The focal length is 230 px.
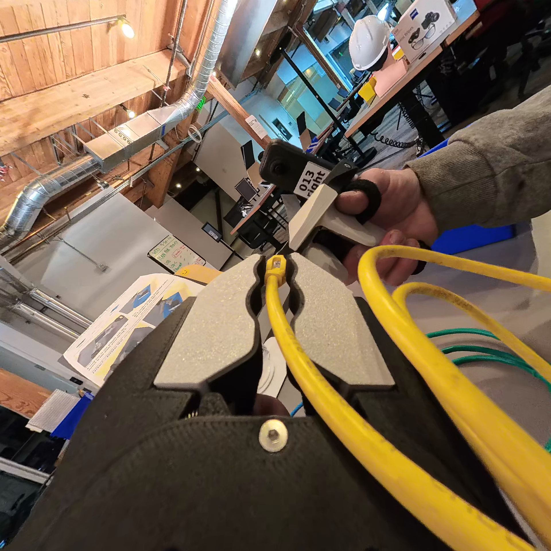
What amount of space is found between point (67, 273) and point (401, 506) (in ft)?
16.712

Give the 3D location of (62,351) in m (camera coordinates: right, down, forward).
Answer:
(-3.166, 1.123, 3.435)

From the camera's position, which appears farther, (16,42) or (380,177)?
(16,42)

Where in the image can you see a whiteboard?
(176,253)

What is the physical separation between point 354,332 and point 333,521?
48 millimetres

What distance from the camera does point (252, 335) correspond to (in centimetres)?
7.7

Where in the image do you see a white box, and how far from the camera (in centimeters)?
(426, 29), 131.9 centimeters

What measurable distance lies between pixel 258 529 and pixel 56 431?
6.057ft

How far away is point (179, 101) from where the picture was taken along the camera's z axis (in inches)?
152.68

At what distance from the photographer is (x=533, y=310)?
0.256m

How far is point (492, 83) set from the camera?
195.8 centimetres

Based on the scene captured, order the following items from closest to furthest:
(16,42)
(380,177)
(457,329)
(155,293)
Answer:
(380,177) → (457,329) → (155,293) → (16,42)

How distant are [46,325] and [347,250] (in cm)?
469.4

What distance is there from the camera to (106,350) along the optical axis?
505 millimetres

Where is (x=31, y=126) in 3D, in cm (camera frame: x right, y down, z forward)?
(-260.8, -159.0, 247.0)

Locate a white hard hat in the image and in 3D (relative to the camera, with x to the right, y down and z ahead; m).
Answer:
[371, 41], at (0.519, -1.264, 1.250)

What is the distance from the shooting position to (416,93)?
112.93 inches

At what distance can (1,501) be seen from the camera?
10.710 ft

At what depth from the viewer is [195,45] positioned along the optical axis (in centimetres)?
375.5

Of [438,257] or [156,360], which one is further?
[438,257]
